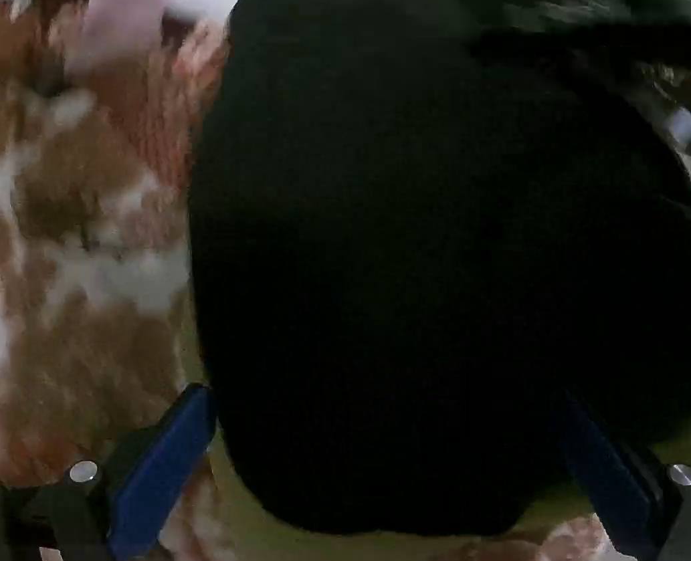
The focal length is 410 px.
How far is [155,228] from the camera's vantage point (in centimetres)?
37.3

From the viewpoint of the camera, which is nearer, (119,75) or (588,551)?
(588,551)

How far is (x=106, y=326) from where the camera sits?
1.059ft

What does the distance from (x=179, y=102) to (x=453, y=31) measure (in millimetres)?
421

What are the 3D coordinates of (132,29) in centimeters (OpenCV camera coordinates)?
(-33.5, -37.7, 48.1)

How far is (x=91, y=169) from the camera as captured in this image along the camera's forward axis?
15.92 inches

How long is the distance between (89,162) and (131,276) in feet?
0.607

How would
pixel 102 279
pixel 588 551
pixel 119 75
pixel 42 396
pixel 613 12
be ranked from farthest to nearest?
pixel 119 75 > pixel 102 279 > pixel 42 396 > pixel 588 551 > pixel 613 12

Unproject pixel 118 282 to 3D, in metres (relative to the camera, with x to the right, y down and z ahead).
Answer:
(-0.213, 0.003, 0.344)

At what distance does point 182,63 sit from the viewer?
1.576ft

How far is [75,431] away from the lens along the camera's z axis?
27.6cm

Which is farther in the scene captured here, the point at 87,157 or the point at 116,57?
the point at 116,57

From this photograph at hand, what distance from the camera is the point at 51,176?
0.398 meters

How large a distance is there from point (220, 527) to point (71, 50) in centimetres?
67.7

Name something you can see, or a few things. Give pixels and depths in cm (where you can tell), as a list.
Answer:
- yellow-green strip [320, 542]: 17.1 cm
- black garment [442, 208]
- floral bedspread [5, 247]

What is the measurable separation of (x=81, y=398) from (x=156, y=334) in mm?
92

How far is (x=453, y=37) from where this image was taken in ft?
0.449

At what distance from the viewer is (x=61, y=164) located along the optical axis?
0.407 metres
